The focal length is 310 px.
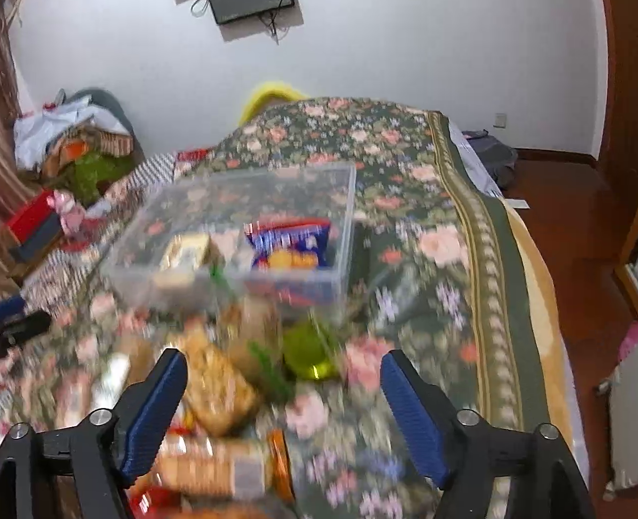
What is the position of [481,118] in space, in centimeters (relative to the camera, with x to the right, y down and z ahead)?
(95.9, -81.5, 148.5)

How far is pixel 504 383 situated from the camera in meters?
0.20

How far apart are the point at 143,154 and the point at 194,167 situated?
1.29 m

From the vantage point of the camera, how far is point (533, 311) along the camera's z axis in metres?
0.24

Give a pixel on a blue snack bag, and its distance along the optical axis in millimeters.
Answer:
(291, 244), 278 millimeters

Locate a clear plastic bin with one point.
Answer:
[342,244]

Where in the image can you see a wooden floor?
[583, 224]

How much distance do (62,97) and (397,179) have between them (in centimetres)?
212.3

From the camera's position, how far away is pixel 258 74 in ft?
4.55

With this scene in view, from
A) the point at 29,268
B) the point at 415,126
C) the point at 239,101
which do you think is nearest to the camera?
the point at 415,126

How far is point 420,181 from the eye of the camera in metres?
0.51

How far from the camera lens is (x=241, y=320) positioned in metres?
0.21

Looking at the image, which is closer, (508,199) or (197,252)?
(197,252)

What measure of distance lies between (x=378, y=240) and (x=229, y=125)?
1.55 m

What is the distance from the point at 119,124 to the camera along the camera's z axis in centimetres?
136.6

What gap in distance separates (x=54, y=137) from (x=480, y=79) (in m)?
2.30

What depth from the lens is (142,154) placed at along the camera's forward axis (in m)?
1.66

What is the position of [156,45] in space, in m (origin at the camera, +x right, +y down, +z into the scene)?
(-0.828, -1.187, 1.213)

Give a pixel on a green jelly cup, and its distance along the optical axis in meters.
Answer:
[309, 351], 0.226 meters

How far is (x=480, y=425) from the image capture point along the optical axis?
0.07 meters

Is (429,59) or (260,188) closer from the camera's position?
(260,188)

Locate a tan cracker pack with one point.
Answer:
[186,252]
